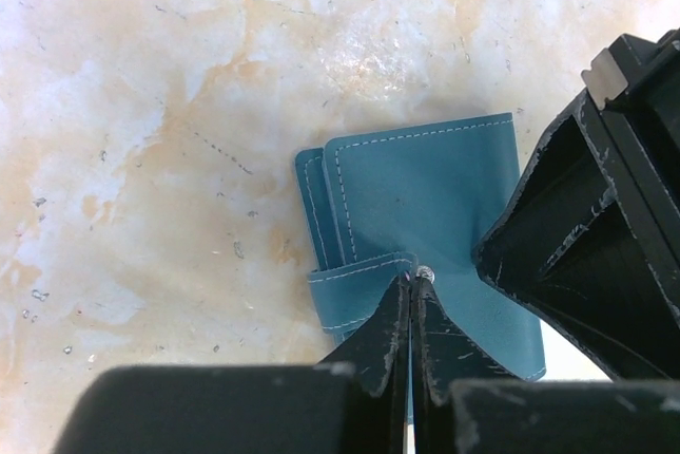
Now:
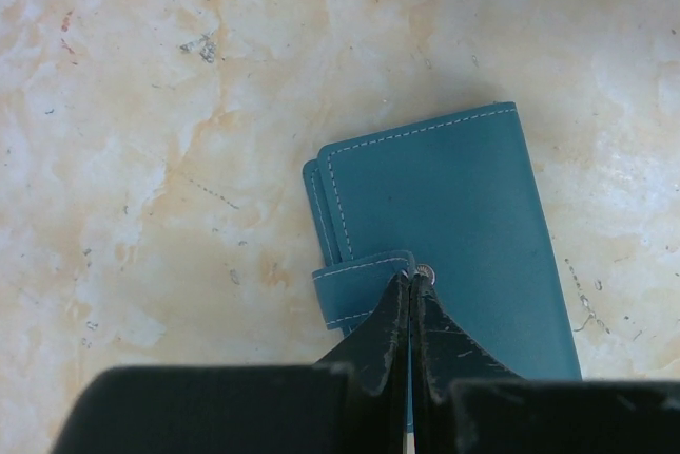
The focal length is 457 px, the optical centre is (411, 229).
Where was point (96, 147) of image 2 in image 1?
[65, 69]
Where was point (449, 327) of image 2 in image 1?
on the gripper
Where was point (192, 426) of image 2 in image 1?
on the gripper
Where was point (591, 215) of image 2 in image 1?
hidden
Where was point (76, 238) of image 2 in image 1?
[24, 182]
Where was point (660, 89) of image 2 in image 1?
hidden
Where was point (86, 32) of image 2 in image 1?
out of view
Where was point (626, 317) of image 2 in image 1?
hidden
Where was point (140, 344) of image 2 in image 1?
[109, 319]
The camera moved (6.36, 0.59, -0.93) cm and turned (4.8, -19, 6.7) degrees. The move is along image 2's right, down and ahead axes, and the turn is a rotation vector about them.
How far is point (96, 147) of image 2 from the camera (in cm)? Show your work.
Match in image 1: (65, 69)
Lens distortion: small
With the camera's turn undone = (65, 69) rotated by (-4.8, 19, -6.7) degrees = (255, 159)
Disparity in x = 255 − 96 = 159 px
Pixels from centre = 255 − 411 = -156 px
Depth = (focal length × move right − pixels from centre × move ahead) / disparity = (457 × 6.36 − (-156) × (-0.93)) / 159 = (2906.52 − 145.08) / 159 = 2761.44 / 159 = 17.4 cm
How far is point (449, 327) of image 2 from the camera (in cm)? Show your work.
Match in image 1: it moves with the camera, so can't triangulate
Estimated depth ≈ 9.9 cm
